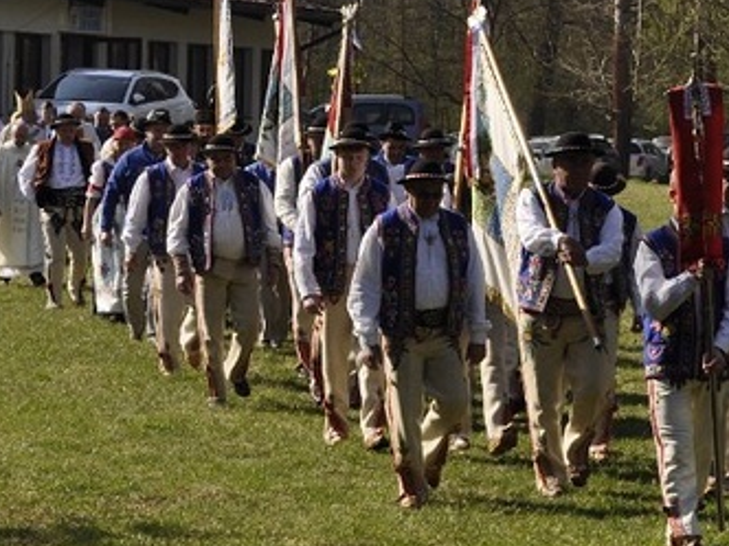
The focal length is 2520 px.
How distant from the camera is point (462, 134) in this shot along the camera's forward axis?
15041mm

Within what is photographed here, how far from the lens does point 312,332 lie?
16197mm

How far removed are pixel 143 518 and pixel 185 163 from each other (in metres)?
6.19

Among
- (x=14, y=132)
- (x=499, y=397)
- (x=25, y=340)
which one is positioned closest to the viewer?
(x=499, y=397)

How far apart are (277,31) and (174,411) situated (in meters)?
3.66

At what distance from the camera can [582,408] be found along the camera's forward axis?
1289 cm

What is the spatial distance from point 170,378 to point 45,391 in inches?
40.5

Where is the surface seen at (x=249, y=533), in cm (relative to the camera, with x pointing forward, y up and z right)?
(1146, -119, -52)

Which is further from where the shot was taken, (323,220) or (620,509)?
(323,220)

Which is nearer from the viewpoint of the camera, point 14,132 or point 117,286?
point 117,286

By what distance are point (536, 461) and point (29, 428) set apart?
3457 millimetres

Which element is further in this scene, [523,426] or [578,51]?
[578,51]

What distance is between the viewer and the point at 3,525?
37.9 ft

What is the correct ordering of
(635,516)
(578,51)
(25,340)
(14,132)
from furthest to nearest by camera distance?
(578,51) → (14,132) → (25,340) → (635,516)

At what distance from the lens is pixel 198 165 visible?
16.8 meters

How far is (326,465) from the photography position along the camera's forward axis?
13551 mm

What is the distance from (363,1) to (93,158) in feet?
138

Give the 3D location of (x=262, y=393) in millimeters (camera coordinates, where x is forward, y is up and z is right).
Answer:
(16643, -798, -675)

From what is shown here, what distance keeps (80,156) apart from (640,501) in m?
10.8

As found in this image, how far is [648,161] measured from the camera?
56.4m

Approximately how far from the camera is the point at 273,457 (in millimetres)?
13856

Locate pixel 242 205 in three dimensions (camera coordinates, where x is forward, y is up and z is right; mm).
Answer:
(15896, 430, -770)

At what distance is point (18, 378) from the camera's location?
17.2 meters
